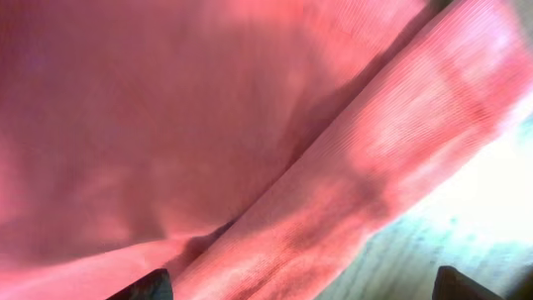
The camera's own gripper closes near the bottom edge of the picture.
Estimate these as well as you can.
To center the red cloth @ 273,115 on the tool axis, the gripper moves 1 centimetre to the left and 5 centimetres up.
The approach-axis offset between the TCP and the red cloth @ 273,115 is 3 centimetres.
